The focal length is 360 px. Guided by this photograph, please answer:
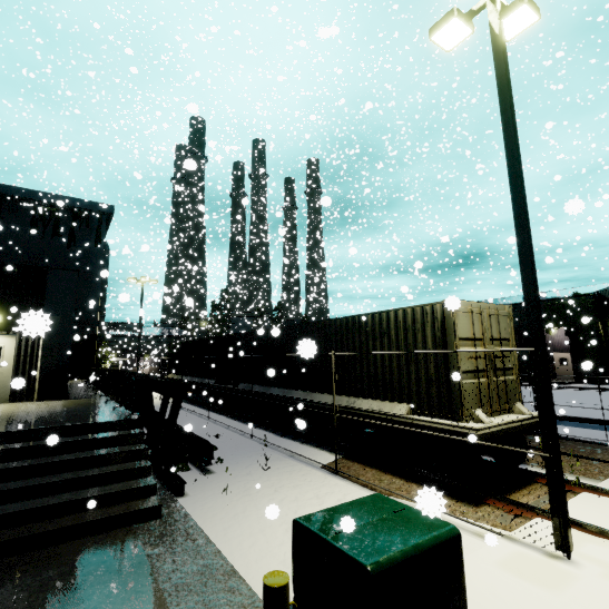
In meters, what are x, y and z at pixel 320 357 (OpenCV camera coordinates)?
(0.51, 1.78, 12.03)

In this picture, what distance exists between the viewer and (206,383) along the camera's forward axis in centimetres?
2048

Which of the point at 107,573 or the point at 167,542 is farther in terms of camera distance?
the point at 167,542

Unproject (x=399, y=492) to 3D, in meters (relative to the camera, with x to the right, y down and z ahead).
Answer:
(2.09, 4.17, 8.07)

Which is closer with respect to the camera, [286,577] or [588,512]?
[286,577]

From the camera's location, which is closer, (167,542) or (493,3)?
(167,542)

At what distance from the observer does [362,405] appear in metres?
9.93

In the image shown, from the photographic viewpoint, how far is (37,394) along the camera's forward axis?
12934 mm

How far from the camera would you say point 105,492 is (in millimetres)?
6817

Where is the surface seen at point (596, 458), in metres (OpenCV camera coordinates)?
(7.84, 4.13, 9.85)

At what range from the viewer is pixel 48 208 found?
27565 millimetres

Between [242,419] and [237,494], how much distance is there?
350 inches

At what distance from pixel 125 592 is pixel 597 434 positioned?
1649 centimetres

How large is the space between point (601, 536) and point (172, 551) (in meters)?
6.78

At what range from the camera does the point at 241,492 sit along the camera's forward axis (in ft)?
27.2

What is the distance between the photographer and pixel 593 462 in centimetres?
941

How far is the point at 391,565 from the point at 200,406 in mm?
19690

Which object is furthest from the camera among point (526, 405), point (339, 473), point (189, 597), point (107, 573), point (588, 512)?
point (526, 405)

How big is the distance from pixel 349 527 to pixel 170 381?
7548 millimetres

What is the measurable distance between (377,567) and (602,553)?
438cm

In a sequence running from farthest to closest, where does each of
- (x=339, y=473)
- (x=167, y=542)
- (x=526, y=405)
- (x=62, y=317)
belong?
(x=526, y=405) → (x=62, y=317) → (x=339, y=473) → (x=167, y=542)

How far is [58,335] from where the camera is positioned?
1350 cm

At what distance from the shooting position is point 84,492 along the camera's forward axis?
6.83 meters
